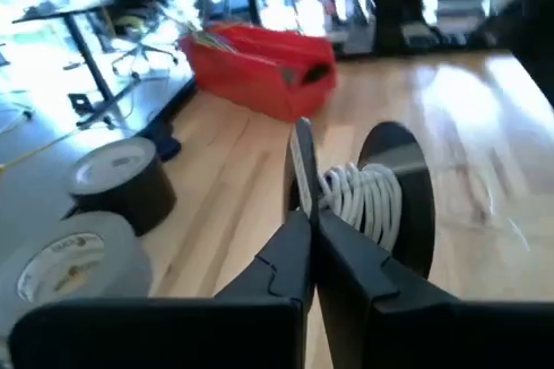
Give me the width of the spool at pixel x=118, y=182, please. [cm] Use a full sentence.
For the spool at pixel x=118, y=182, the width is 9.7 cm.

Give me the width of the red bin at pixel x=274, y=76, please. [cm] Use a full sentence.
For the red bin at pixel x=274, y=76, the width is 13.6 cm.

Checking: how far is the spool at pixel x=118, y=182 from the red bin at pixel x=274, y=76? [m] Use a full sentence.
In the real scene, the spool at pixel x=118, y=182 and the red bin at pixel x=274, y=76 are separated by 0.251 m, point to point.

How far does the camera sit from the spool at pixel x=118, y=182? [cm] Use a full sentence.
From the lens, the spool at pixel x=118, y=182 is about 38.6 cm away.

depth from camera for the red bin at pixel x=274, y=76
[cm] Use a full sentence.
In camera coordinates, the red bin at pixel x=274, y=76 has a depth of 50.8 cm.

